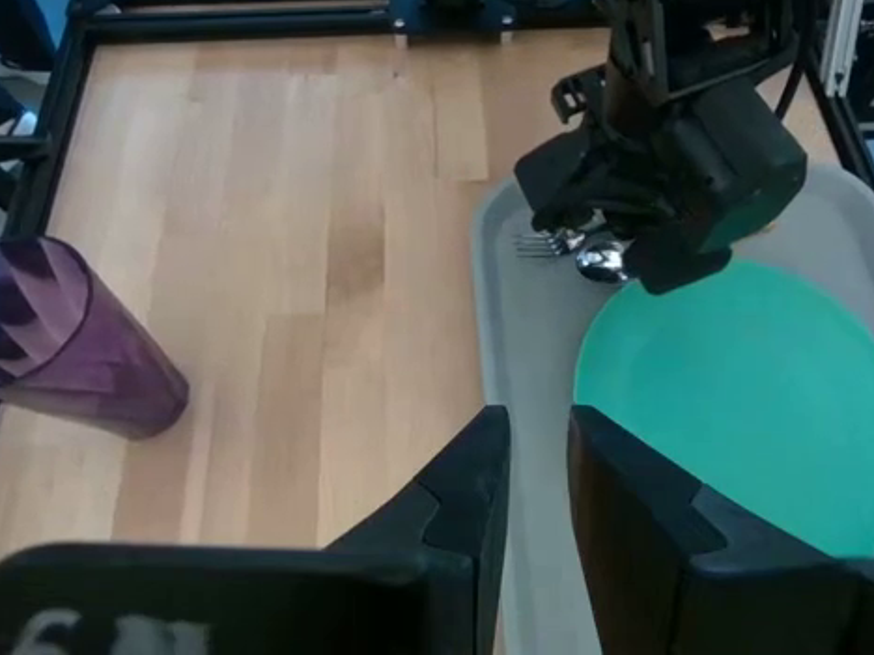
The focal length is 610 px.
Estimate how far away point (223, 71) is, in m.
0.609
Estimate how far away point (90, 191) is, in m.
0.542
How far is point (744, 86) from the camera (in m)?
0.299
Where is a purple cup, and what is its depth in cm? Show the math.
Location: (27, 336)
Opposite edges: (34, 409), (77, 253)
Size in pixels = sqrt((77 - 34)^2 + (409 - 253)^2) = 162 px
Physical size: about 8.9 cm
Distance = focal length * physical size / size in pixels = 610 * 8.9 / 162 = 33.5 cm
